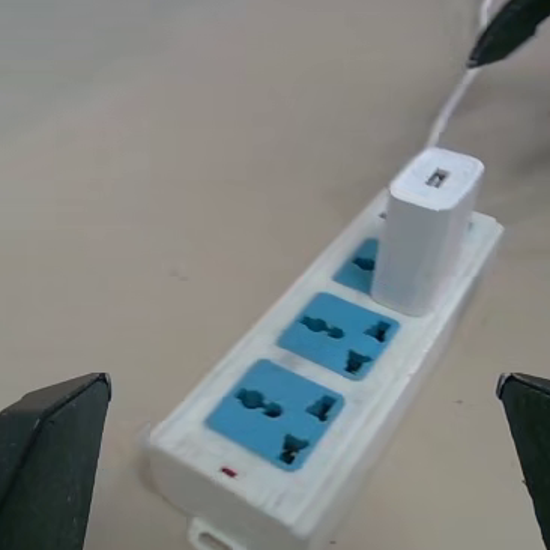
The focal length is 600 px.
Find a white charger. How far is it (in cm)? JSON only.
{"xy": [430, 230], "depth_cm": 18.9}
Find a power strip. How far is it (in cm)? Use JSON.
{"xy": [331, 401], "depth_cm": 19.0}
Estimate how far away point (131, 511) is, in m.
0.204
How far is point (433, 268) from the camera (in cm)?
19.9
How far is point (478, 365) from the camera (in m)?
0.248
